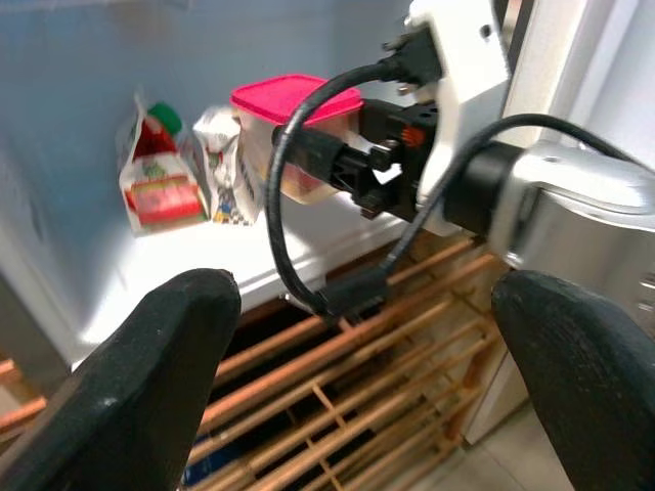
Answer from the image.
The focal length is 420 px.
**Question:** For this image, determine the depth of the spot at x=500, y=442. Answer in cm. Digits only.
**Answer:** 88.9

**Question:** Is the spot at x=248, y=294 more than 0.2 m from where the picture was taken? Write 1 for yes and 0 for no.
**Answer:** 1

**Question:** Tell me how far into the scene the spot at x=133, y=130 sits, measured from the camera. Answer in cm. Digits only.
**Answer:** 36.0

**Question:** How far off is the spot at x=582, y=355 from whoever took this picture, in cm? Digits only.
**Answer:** 6.9

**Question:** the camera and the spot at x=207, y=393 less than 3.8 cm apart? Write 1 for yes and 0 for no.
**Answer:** 0

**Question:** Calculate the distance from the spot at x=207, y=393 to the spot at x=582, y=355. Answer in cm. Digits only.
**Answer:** 7.1

